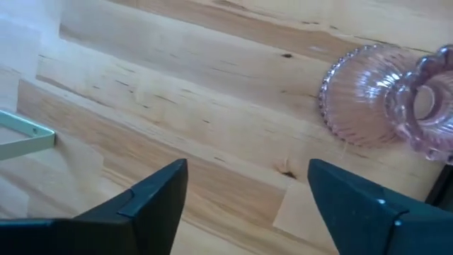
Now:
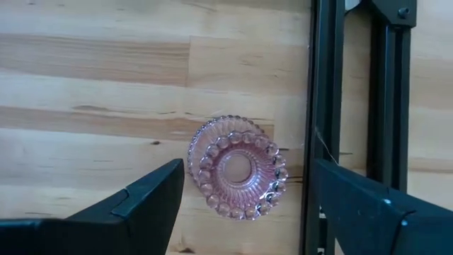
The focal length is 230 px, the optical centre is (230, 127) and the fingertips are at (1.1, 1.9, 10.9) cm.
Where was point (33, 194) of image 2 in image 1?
[163, 79]
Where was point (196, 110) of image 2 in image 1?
[344, 25]
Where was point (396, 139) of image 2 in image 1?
out of view
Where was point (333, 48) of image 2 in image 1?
out of view
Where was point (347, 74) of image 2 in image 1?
out of view
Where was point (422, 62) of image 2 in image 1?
out of view
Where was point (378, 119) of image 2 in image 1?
out of view
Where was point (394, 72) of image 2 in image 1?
out of view
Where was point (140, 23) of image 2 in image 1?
out of view
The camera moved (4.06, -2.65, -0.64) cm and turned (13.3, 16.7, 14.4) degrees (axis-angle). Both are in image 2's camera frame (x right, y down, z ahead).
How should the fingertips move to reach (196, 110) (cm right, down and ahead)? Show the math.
Match in image 1: (344, 25)
Lens distortion: small
Corrected for the turn = (344, 25) rotated by (-13.3, -16.7, -14.4) degrees = (247, 76)
Disparity in x = 247 − 196 = 51 px
Pixels from centre = 247 − 230 = 17 px
Depth = (focal length × move right − pixels from centre × move ahead) / disparity = (230 × 4.06 − 17 × (-0.64)) / 51 = (933.8 − (-10.88)) / 51 = 944.68 / 51 = 18.5 cm
Right of the camera = (x − centre x) × depth / focal length = (196 − 230) × 18.5 / 230 = -2.7 cm
Down from the camera = (y − centre y) × depth / focal length = (110 − 127) × 18.5 / 230 = -1.4 cm
From the fingertips = (right, down, depth) − fingertips = (-2.7, -1.4, 18.5) − (1.1, 1.9, 10.9) = (-3.8, -3.3, 7.6) cm
Would the fingertips close on that exact spot? no
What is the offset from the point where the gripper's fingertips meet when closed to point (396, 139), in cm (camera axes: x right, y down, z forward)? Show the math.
Match in image 1: out of view, so can't triangulate
Estimated depth ≈ 17.3 cm
Right of the camera = (x − centre x) × depth / focal length = (396 − 230) × 17.3 / 230 = 12.5 cm
Down from the camera = (y − centre y) × depth / focal length = (139 − 127) × 17.3 / 230 = 0.9 cm
From the fingertips = (right, down, depth) − fingertips = (12.5, 0.9, 17.3) − (1.1, 1.9, 10.9) = (11.4, -1.0, 6.4) cm
Would the fingertips close on that exact spot? no
